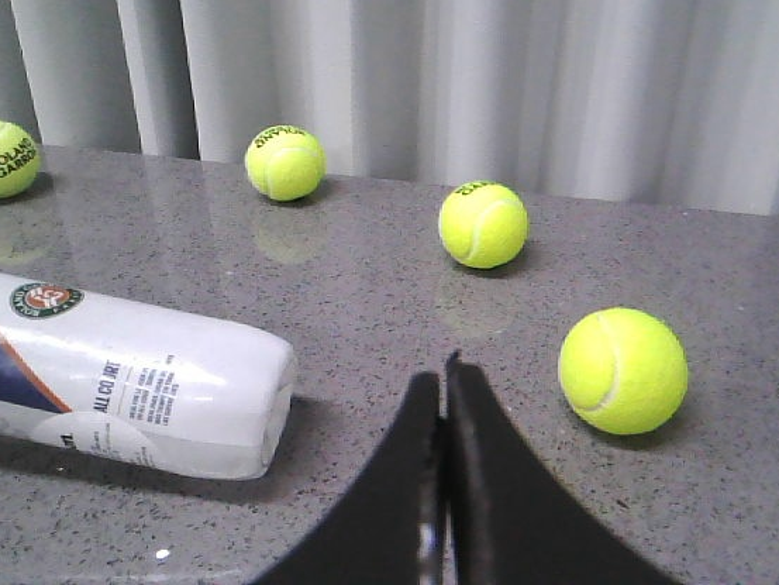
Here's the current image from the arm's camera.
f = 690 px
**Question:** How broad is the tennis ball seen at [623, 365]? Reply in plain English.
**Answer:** The span of the tennis ball seen at [623, 365] from edge to edge is 0.066 m.

